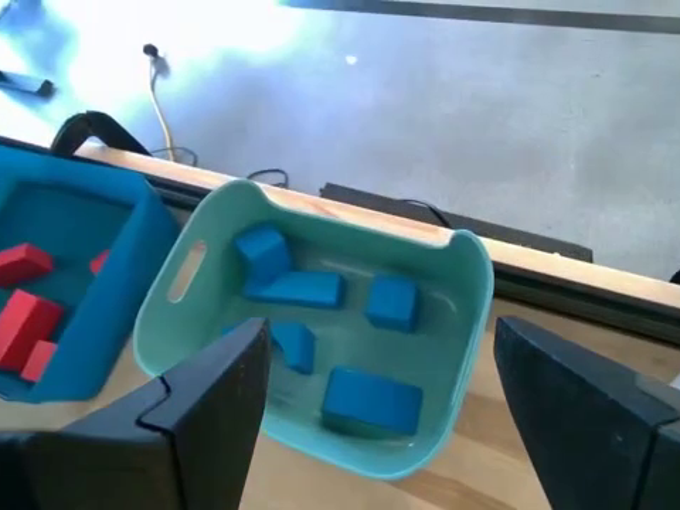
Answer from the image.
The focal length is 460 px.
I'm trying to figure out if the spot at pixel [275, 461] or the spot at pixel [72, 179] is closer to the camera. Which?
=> spot at pixel [275, 461]
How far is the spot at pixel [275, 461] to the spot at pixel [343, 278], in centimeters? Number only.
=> 13.9
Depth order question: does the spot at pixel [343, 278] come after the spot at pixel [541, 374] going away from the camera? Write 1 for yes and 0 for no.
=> 1
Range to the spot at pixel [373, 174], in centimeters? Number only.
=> 147.6
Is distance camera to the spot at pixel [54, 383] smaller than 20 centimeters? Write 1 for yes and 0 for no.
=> 0
